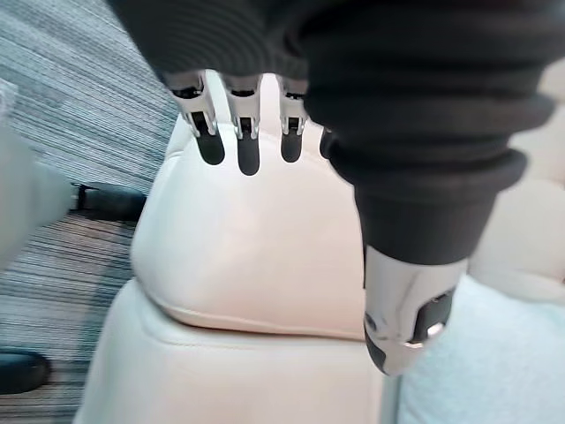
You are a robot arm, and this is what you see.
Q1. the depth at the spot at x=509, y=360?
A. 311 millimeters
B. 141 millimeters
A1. A

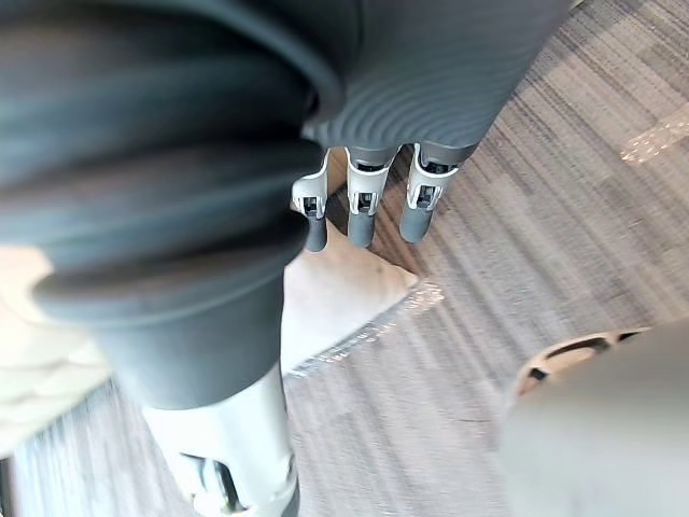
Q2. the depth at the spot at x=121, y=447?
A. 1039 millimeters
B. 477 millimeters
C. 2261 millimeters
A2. A

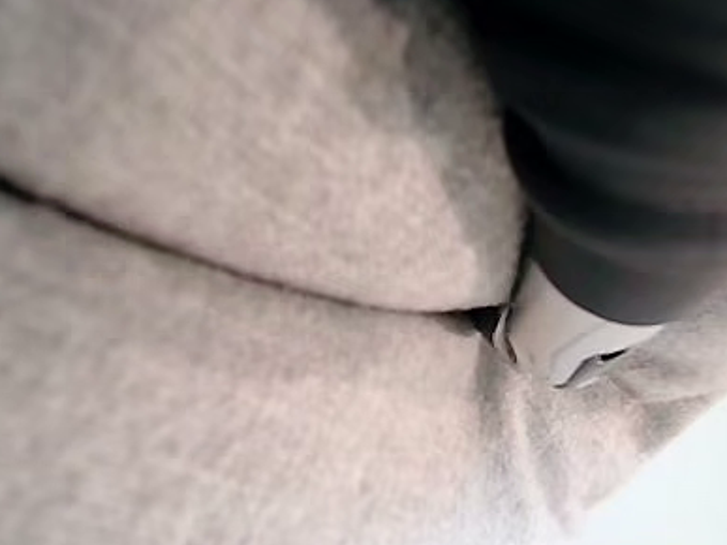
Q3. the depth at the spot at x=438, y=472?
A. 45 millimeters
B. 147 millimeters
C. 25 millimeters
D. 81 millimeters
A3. D

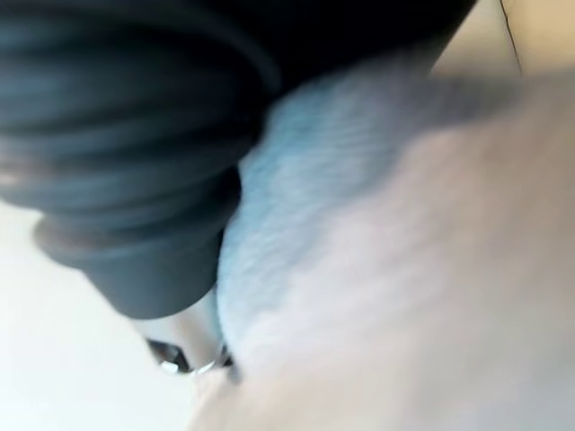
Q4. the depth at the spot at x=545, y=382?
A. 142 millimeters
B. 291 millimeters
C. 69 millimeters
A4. C

